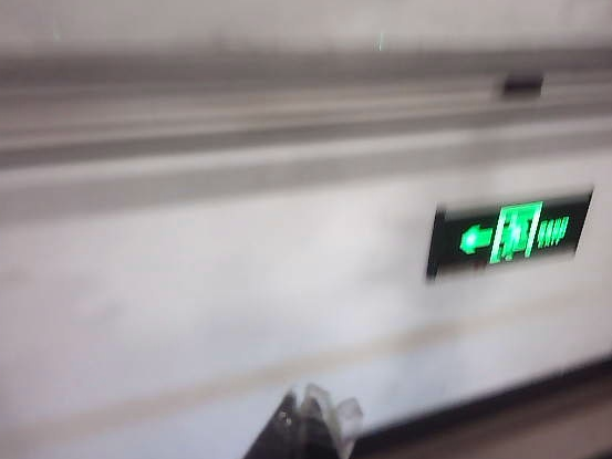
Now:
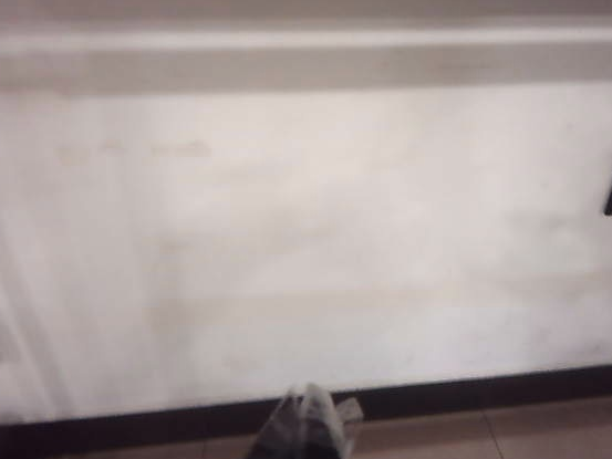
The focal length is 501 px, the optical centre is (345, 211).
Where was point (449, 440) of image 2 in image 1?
out of view
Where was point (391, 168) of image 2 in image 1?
[227, 269]
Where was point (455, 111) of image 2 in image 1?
[281, 213]
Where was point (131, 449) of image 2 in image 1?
out of view
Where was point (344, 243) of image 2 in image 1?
[189, 343]
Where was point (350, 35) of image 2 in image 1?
[170, 158]
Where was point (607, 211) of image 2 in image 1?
[426, 281]
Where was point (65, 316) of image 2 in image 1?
out of view
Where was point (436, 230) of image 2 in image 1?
[279, 317]
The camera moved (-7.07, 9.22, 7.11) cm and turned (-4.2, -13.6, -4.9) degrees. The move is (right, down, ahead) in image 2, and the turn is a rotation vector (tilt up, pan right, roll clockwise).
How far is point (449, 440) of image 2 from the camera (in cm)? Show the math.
Same point in image 1: out of view, so can't triangulate
Depth ≈ 108.6 cm
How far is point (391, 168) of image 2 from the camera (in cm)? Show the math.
Same point in image 1: (227, 269)
Lens distortion: small
Corrected for the turn = (227, 269) rotated by (4.2, 13.6, 4.9) degrees = (345, 226)
Parallax in y = 226 - 168 = 58 px
Pixels from centre = 226 - 211 = 15 px
Depth = (focal length * move down - pixels from centre * move ahead) / parallax = (501 * 9.22 - 15 * 7.11) / 58 = (4619.22 - 106.65) / 58 = 4512.57 / 58 = 77.8 cm
